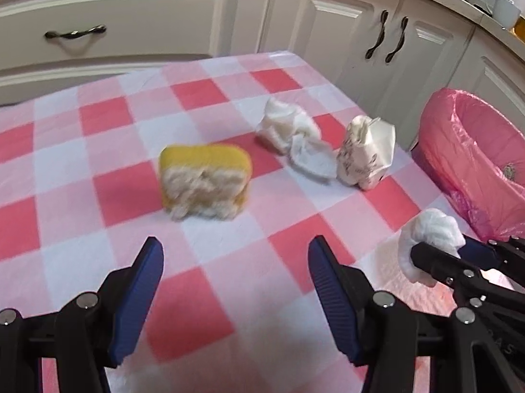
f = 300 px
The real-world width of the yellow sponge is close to 0.061 metres.
